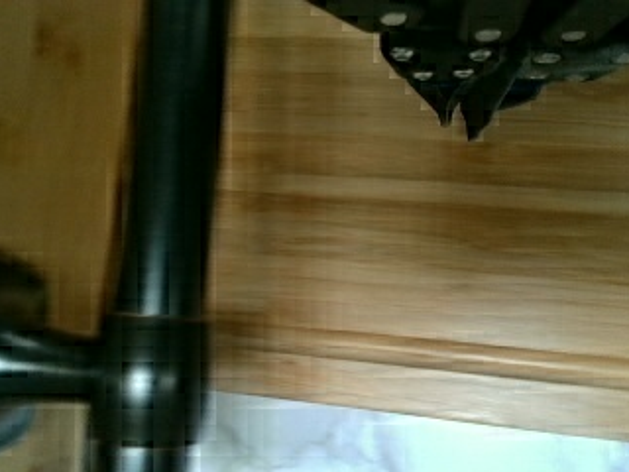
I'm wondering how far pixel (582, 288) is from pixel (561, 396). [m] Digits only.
0.036

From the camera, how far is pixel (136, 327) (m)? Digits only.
0.143

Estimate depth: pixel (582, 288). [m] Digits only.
0.196

